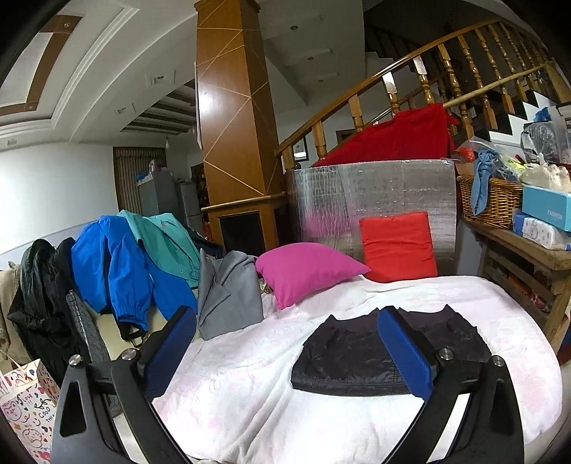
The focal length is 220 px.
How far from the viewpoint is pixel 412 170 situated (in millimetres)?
1017

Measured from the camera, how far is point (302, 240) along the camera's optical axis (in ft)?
4.53

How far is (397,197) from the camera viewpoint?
111.0 cm

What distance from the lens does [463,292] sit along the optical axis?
679mm

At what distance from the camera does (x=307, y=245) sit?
986 mm

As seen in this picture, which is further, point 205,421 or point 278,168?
point 278,168

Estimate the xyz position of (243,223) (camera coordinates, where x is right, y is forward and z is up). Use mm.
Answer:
(-227, 1251, 121)

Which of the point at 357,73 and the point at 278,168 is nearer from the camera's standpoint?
the point at 278,168

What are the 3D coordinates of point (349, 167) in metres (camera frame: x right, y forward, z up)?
(0.372, 1.143, 0.438)

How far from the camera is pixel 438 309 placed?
63.0cm

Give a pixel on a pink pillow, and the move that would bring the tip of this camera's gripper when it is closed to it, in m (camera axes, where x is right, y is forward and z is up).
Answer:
[303,271], offset (0.078, 0.690, -0.066)

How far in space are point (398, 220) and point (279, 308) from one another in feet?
2.71

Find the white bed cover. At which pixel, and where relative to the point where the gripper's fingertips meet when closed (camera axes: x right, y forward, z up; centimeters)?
[250,393], offset (-8.4, 33.4, -34.5)

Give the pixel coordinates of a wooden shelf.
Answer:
(528, 257)

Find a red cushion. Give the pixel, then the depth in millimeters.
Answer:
[398, 246], 1035 millimeters

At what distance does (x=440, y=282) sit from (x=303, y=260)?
0.67 metres

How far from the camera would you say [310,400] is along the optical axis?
1.362ft

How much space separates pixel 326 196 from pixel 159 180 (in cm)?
361.2

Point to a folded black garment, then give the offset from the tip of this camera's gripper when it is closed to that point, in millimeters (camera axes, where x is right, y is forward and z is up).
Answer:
(353,357), offset (176, 343, -245)

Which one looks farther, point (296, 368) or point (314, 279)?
point (314, 279)

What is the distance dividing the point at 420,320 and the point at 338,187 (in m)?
0.85

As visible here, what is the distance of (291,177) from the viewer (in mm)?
1270
